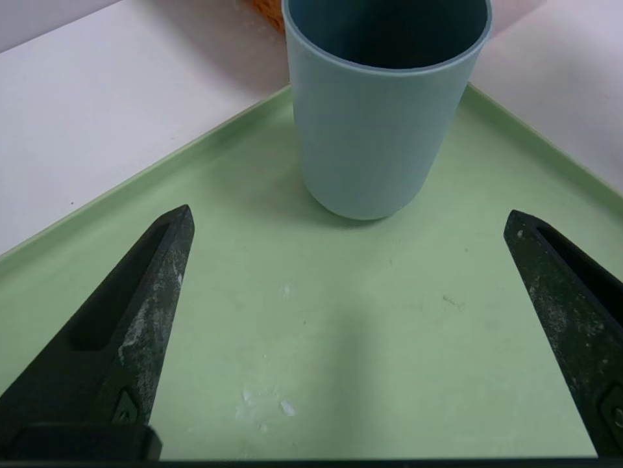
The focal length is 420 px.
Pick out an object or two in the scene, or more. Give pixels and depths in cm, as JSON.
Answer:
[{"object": "pale green plastic tray", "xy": [305, 337], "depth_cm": 19.4}, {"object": "pale blue plastic cup", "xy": [373, 110], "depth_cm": 14.1}]

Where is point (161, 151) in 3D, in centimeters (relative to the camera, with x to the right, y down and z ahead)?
(-8.9, -4.9, 25.1)

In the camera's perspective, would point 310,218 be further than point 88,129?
No

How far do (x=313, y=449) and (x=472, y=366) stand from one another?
0.257ft

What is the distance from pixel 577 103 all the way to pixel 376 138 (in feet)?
0.628

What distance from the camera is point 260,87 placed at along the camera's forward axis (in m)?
0.275

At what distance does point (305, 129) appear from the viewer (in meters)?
0.171

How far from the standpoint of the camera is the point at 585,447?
0.170 meters

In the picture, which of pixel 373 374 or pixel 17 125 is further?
pixel 17 125

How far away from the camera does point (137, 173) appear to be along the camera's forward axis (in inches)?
9.07

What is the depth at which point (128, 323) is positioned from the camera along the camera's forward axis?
3.11 inches

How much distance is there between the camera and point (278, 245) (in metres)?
0.217

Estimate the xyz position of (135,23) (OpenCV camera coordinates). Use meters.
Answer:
(-0.130, -0.155, 0.309)

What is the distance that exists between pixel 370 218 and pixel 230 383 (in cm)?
10.3

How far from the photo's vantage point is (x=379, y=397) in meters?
0.181

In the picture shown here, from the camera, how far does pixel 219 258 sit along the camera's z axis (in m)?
0.214

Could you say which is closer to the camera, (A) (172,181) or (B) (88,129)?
(A) (172,181)

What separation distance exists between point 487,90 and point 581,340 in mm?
227
